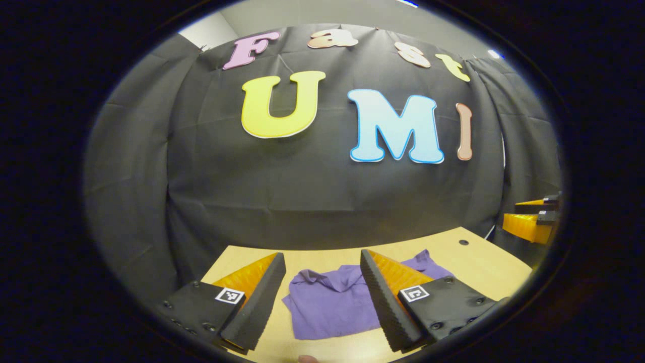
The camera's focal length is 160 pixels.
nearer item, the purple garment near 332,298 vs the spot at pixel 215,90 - the purple garment near 332,298
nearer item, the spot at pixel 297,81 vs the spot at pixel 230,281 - the spot at pixel 230,281
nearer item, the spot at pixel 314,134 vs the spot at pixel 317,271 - the spot at pixel 317,271
